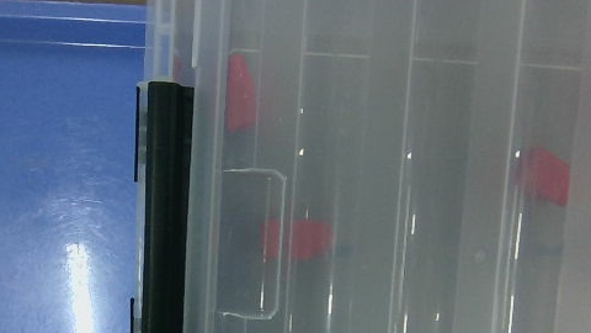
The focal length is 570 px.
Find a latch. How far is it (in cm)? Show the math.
Position in the image: (161, 238)
Opposite edges: (138, 239), (186, 241)
Span in pixels = √((186 − 138)² + (241 − 239)²) = 48 px
Actual span ≈ 2.7 cm
Depth = focal length × actual span / span in pixels = 570 × 2.7 / 48 = 32.1 cm
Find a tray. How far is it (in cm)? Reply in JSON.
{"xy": [15, 207], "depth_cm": 48.4}
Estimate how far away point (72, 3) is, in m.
0.45
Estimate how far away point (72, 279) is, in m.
0.49
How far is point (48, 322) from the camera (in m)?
0.49
